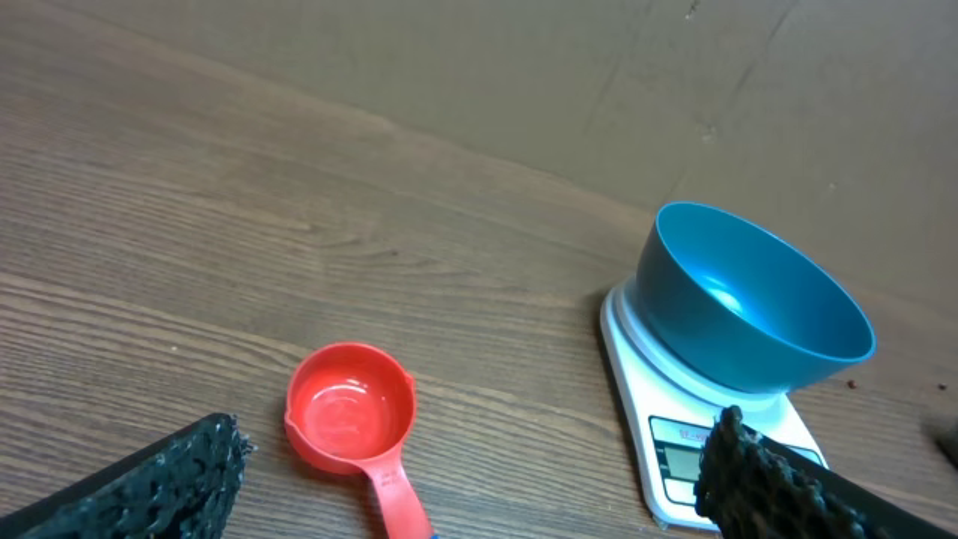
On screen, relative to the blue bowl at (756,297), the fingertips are lower.
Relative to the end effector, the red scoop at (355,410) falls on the left.
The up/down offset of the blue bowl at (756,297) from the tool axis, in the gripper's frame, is 13.5 cm down.
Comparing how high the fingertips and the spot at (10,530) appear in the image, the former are higher.
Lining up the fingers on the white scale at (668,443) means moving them 12.0 cm to the right and 16.3 cm down.
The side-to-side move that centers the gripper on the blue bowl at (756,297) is 24.2 cm to the right.
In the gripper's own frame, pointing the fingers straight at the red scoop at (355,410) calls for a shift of 6.5 cm to the left and 10.5 cm down.
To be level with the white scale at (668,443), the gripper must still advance 15.8 cm.
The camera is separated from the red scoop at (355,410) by 25.3 cm.
